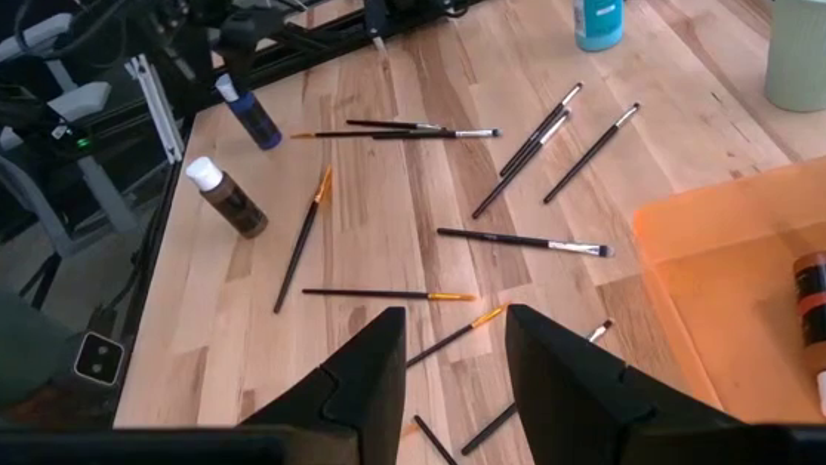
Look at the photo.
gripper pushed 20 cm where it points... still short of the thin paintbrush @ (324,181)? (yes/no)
yes
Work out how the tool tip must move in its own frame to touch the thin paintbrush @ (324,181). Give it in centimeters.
left by 11.7, then down by 7.1, then forward by 42.8
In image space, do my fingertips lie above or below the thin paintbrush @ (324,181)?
below
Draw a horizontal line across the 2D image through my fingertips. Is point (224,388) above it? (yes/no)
no
